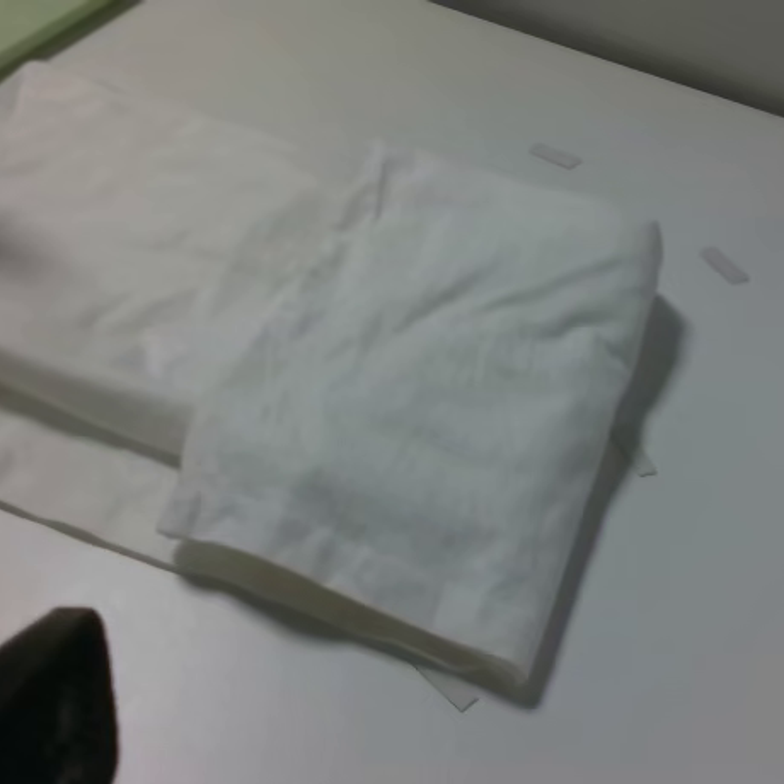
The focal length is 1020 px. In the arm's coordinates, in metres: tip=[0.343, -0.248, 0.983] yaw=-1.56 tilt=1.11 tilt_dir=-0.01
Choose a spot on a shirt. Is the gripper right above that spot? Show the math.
Shirt: at (357, 377)
Where the gripper would land: below the image
Offset right in the image ≈ -0.040 m
Offset up in the image ≈ 0.214 m
Image right, in the arm's axes = (cos(yaw), sin(yaw)) = (cos(-1.56), sin(-1.56)) = (0.011, -1.000)
Image up, in the arm's axes = (-sin(yaw), cos(yaw)) = (1.000, 0.011)
Move = offset right · image right + offset up · image up = -0.040 · (0.011, -1.000) + 0.214 · (1.000, 0.011) = (0.214, 0.042) m
Target = tip + move = (0.343, -0.248) + (0.214, 0.042) = (0.557, -0.206) m
Distance to move = √(0.214² + 0.042²) = 0.218 m
Lined up (within 0.02 m)? 0.218 ≥ 0.02, so no
